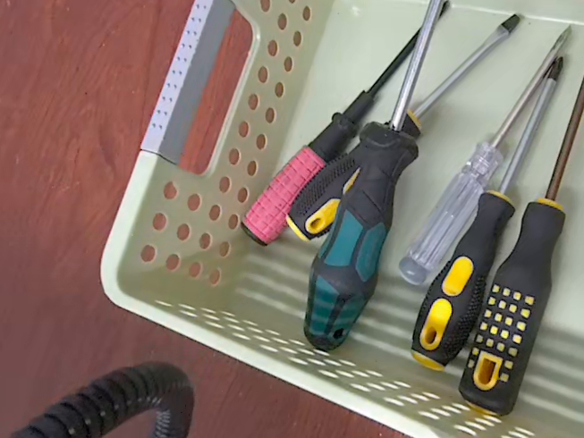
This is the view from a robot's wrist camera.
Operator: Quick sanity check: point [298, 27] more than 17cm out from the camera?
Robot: Yes.
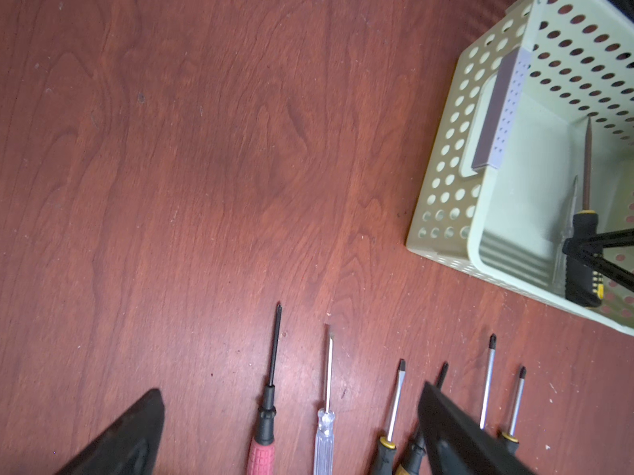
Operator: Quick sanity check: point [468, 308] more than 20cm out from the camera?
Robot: Yes.
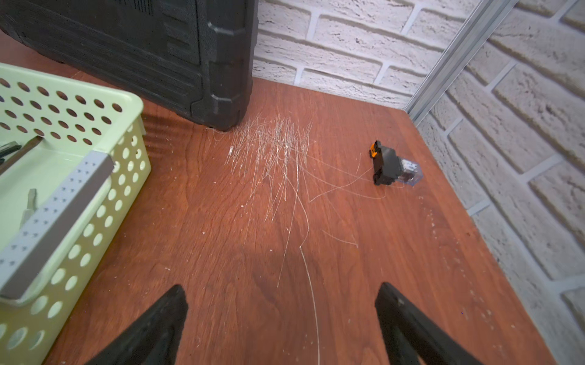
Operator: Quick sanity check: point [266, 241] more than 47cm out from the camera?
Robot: No.
